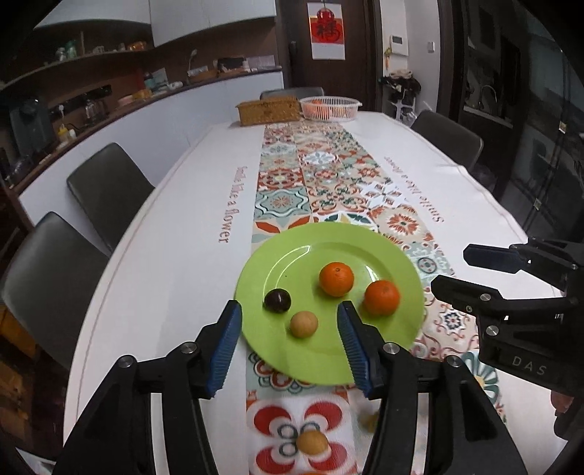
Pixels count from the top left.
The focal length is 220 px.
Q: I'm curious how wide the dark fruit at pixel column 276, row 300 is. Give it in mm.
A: A grasp on the dark fruit at pixel column 276, row 300 requires a jaw opening of about 29 mm.
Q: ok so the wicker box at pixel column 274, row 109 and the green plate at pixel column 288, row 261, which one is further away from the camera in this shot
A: As for the wicker box at pixel column 274, row 109 and the green plate at pixel column 288, row 261, the farther away is the wicker box.
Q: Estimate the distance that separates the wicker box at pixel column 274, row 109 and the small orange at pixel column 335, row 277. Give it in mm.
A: The estimated distance from the small orange at pixel column 335, row 277 to the wicker box at pixel column 274, row 109 is 815 mm.
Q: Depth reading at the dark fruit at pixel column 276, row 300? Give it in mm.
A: From where the picture was taken, the dark fruit at pixel column 276, row 300 is about 232 mm away.
